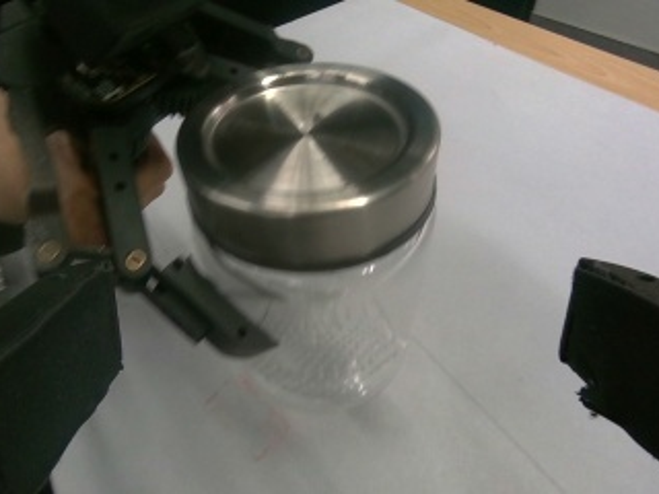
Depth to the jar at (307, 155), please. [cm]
11.7 cm
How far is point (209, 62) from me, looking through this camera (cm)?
15.6 cm
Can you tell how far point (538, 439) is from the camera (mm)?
225 mm
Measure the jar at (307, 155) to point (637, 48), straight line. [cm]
184.7 cm
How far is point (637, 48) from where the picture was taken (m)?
1.531 m
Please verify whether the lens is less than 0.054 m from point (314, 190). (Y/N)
N
